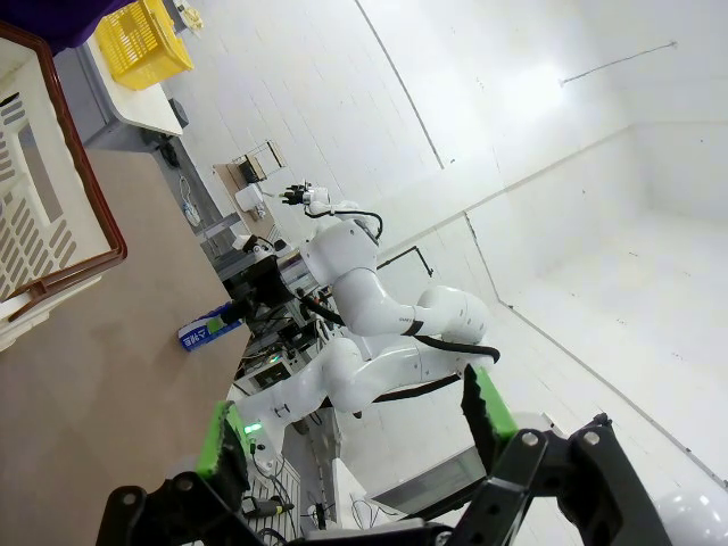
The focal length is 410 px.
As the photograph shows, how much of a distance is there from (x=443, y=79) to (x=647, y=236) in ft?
10.31

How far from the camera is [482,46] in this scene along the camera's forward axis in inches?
156.04

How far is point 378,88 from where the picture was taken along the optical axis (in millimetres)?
4055

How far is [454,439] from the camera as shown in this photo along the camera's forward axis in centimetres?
346.0

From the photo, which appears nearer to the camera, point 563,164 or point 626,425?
point 626,425

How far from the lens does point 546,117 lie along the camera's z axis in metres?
4.29

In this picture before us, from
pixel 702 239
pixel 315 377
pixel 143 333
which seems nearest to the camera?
pixel 143 333

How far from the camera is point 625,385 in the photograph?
110.02 inches

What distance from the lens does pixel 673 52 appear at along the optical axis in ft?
9.36

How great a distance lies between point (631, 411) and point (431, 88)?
12.061 feet

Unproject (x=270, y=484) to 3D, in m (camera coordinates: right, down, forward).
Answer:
(-0.269, 0.563, 1.030)

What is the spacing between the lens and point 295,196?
2.77m

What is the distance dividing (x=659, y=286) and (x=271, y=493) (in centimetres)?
409.6

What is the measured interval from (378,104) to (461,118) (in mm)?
936

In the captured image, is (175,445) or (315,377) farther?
(315,377)

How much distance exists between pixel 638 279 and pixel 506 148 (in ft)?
6.88

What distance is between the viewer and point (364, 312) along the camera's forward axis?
0.73m

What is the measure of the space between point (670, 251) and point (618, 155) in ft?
4.99

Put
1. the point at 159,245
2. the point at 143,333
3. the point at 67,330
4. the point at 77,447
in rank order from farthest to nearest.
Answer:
the point at 159,245 → the point at 143,333 → the point at 67,330 → the point at 77,447

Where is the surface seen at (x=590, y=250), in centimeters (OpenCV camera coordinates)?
(290.3, -39.8, 479.2)

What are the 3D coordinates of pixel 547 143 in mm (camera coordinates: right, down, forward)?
(2157, -1642, 4407)

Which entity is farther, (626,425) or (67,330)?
(626,425)

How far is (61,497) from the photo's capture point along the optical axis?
29.8 cm
